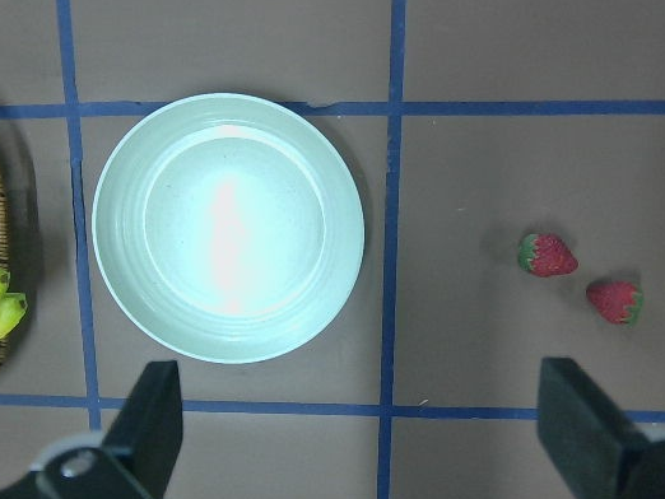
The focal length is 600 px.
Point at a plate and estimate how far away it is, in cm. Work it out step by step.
Position in the image: (228, 225)
Opposite edges: (92, 228), (363, 228)
Size in pixels = 363 - 92 = 271 px
Real size: about 19.5 cm
Distance from the camera = focal length * real size / size in pixels = 600 * 19.5 / 271 = 43.2 cm
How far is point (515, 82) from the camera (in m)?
0.416
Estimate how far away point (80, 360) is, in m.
0.477
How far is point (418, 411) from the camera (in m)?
0.468
